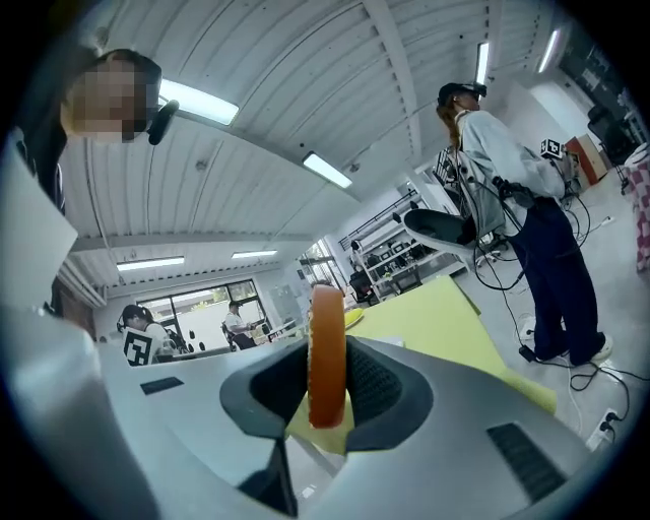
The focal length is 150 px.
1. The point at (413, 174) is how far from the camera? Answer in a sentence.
The distance between the lens and the point at (413, 174) is 3.08 m.
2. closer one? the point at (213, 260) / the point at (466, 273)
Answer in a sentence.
The point at (213, 260) and the point at (466, 273) differ in depth, and the closer of them is the point at (466, 273).
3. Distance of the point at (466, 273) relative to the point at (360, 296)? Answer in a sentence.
A string stretched from the point at (360, 296) to the point at (466, 273) would measure 2.53 m.
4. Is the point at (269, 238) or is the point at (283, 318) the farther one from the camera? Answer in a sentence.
Of the point at (269, 238) and the point at (283, 318), the camera is farther from the point at (283, 318).
